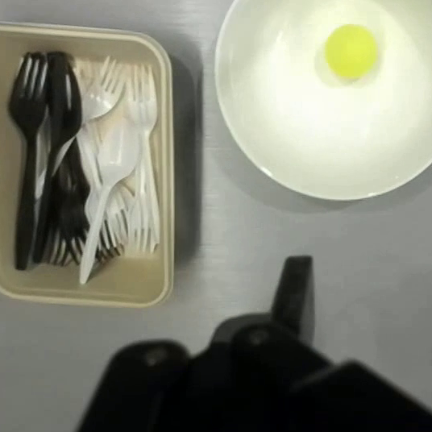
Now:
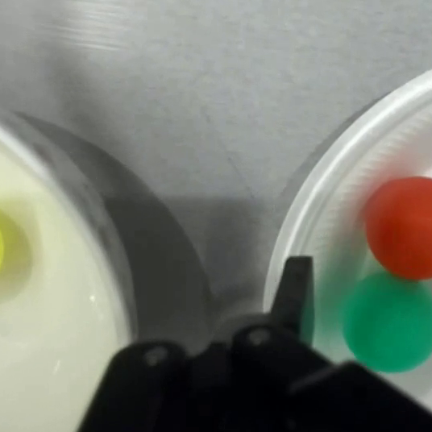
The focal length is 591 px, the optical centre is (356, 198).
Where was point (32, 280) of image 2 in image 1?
[381, 66]
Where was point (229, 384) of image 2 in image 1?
on the gripper
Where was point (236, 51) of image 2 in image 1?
out of view
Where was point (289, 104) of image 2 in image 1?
out of view
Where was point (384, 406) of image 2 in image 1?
on the gripper
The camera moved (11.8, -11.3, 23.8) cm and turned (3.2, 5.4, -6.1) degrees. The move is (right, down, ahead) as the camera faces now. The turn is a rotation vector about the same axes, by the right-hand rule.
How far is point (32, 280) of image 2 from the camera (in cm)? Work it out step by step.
In image 1: (381, 66)
Lens distortion: small
With the camera's turn undone = (381, 66) rotated by (-3.2, -5.4, 6.1) degrees = (337, 101)
Parallax in x = 337 − 32 = 305 px
Pixels from centre = 337 − 356 = -19 px
Depth = (focal length × move right − pixels from centre × move ahead) ÷ parallax = (591 × 11.8 − (-19) × 23.8) ÷ 305 = (6973.8 − (-452.2)) ÷ 305 = 7426 ÷ 305 = 24.3 cm
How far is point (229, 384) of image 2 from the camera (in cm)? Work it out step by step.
In image 1: it moves with the camera, so can't triangulate
Estimated depth ≈ 11.2 cm
